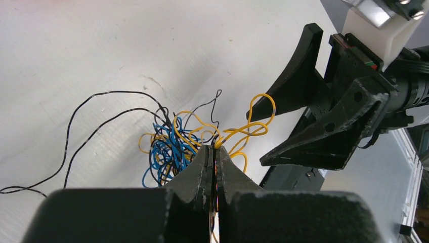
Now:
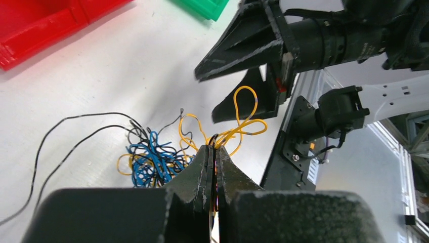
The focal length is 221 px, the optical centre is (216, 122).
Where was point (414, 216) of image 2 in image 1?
[409, 228]
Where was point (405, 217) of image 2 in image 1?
[401, 227]
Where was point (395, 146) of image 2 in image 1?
[411, 155]
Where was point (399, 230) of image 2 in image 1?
[392, 238]
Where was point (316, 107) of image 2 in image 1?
hidden
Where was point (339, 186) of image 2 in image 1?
[346, 184]
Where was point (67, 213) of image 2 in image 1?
on the gripper
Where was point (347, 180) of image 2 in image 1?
[355, 180]
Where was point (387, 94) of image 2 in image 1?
out of view
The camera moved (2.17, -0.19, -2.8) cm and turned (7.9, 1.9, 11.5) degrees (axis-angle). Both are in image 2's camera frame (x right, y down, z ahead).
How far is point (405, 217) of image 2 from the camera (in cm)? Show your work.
Same point in image 1: (401, 227)
Lens distortion: too large to triangulate
Depth ~ 64.8 cm
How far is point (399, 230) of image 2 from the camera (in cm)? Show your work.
Same point in image 1: (392, 238)
Lens distortion: small
Corrected for the turn = (392, 238) rotated by (-7.9, -1.9, -11.5) degrees = (416, 236)
Disparity in x = 416 - 399 = 17 px
Pixels from centre = 416 - 216 = 200 px
Depth = (focal length * move right - pixels from centre * move ahead) / disparity = (221 * 2.17 - 200 * (-2.8)) / 17 = (479.57 - (-560)) / 17 = 1039.57 / 17 = 61.2 cm
